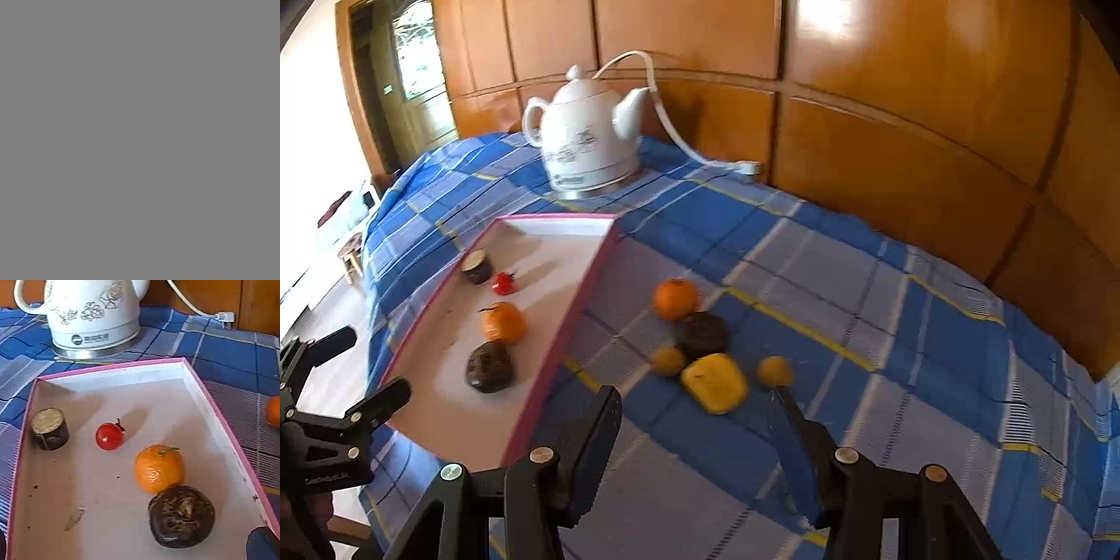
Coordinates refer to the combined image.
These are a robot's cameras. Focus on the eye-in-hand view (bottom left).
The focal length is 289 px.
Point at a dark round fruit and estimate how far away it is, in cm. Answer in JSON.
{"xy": [182, 515], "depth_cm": 19.5}
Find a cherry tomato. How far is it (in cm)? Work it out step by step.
Pixel: (109, 436)
Edges: (95, 441), (125, 431)
Apparent size = √((125 - 95)² + (441 - 431)²) = 32 px
Real size ≈ 2.9 cm
Depth = focal length × real size / apparent size = 289 × 2.9 / 32 = 26.2 cm
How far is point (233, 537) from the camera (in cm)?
20.5
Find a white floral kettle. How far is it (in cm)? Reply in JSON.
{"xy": [90, 303], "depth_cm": 37.3}
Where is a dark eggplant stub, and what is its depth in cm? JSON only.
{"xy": [51, 428], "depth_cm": 27.3}
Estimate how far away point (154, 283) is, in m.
0.518
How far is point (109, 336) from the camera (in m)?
0.416
